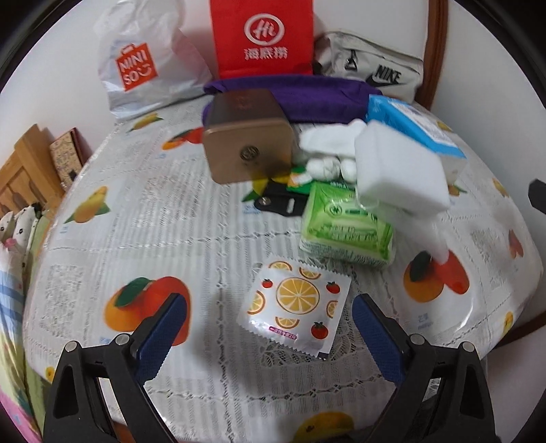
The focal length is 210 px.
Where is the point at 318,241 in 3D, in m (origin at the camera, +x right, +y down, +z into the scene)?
(0.033, 0.003, 0.142)

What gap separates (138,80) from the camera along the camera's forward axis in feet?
0.894

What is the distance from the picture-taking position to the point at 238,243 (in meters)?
0.164

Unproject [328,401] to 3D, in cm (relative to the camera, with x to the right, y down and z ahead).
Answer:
(3.6, 10.2, 9.6)

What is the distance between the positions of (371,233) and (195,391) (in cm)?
16.1

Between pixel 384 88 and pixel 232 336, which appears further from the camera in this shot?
pixel 384 88

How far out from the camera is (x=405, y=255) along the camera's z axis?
0.506 ft

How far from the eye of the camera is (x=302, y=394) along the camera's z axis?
10.1 centimetres

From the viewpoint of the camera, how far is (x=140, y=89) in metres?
0.293

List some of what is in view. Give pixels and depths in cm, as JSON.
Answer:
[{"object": "white sponge block", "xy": [400, 167], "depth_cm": 11.0}, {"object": "green tissue pack", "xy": [345, 225], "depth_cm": 14.2}, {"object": "flat fruit-print sachet", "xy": [293, 306], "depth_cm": 13.3}, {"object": "bronze-ended dark box", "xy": [246, 136], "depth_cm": 16.7}, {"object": "blue tissue pack", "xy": [413, 122], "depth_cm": 19.4}]

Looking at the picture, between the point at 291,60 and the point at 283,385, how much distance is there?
0.564 meters

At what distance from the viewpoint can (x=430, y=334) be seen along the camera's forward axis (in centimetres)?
11.1

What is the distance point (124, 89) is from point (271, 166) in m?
0.404

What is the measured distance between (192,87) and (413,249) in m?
0.489

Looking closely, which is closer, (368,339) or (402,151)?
(368,339)

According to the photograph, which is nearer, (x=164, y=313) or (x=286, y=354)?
(x=164, y=313)

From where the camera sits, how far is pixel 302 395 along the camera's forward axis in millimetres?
100

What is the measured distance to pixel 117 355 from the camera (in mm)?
51
